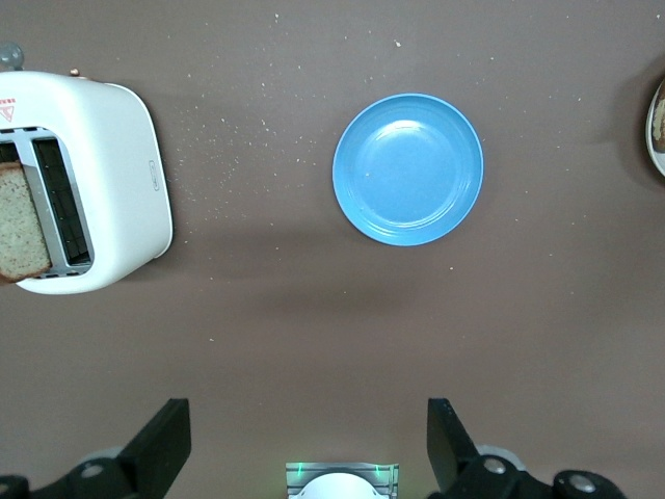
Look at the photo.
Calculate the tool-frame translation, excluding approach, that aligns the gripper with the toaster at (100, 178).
Left 22.5 centimeters, up 11.7 centimeters.

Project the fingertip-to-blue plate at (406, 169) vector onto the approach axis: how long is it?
39.5 centimeters.

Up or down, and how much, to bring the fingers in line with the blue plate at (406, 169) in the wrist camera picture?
Up 14.2 centimeters.

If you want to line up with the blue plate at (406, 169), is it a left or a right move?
Right.

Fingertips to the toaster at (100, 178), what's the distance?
35.2 centimeters.

